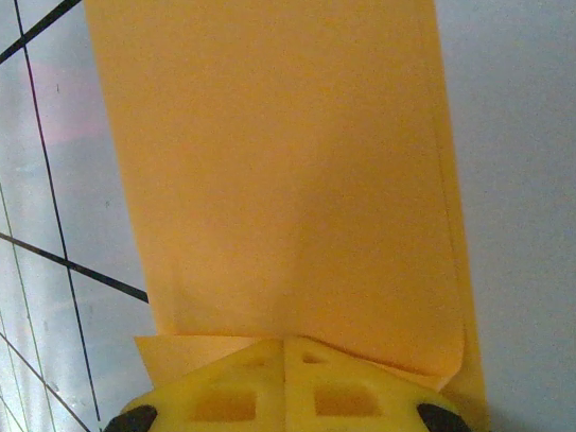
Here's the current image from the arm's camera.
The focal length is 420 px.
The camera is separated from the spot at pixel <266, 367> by 0.08 meters.
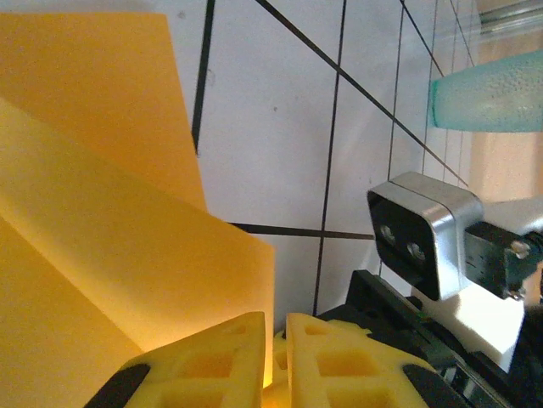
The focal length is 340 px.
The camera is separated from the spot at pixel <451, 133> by 0.46 meters.
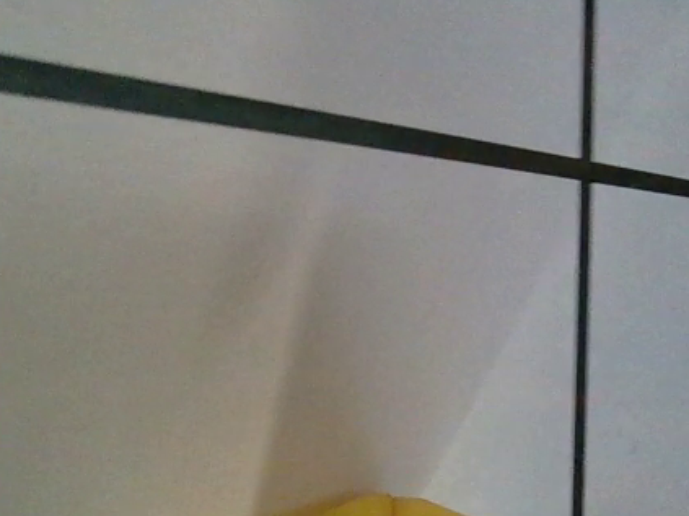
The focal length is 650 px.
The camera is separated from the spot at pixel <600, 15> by 0.12 meters.
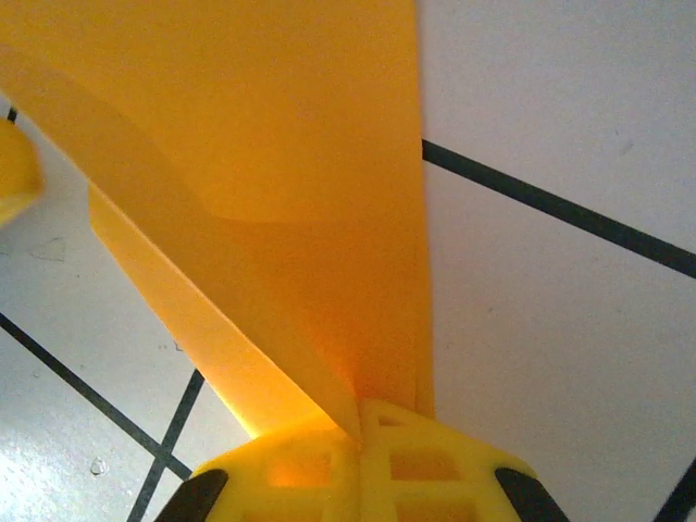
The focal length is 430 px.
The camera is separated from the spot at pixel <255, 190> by 0.10 meters.
